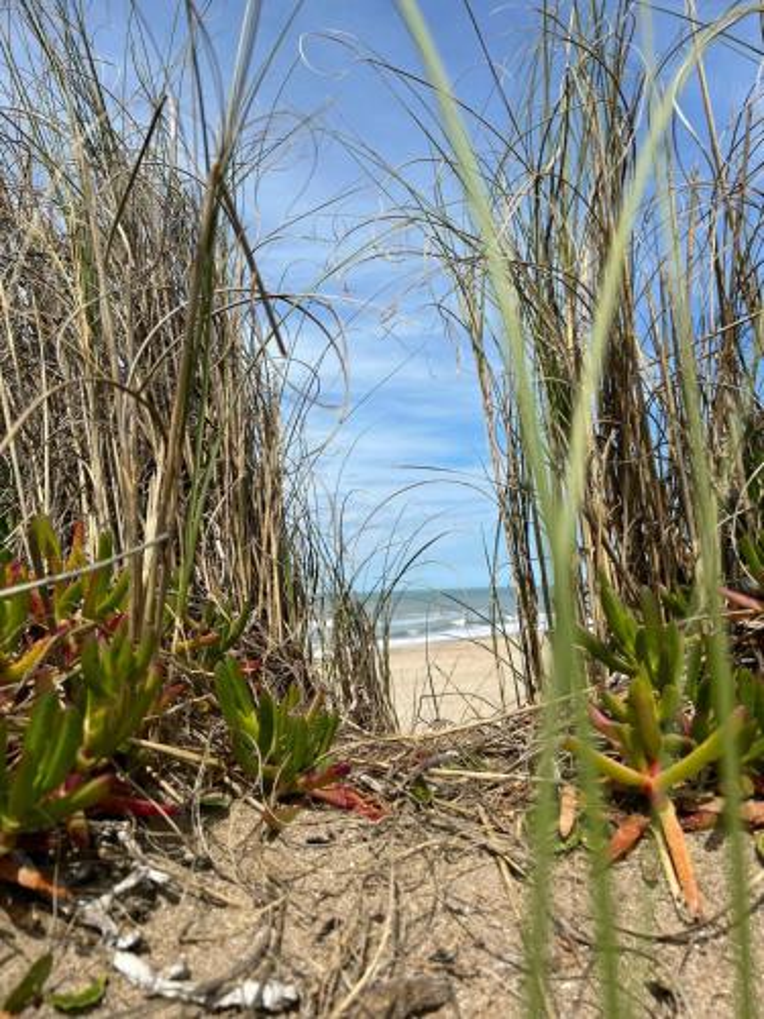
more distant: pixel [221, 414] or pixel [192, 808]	Pixel [221, 414].
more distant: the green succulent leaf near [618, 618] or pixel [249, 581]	Pixel [249, 581].
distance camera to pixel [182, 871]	1.05 m.
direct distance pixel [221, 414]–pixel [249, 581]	0.16 m.
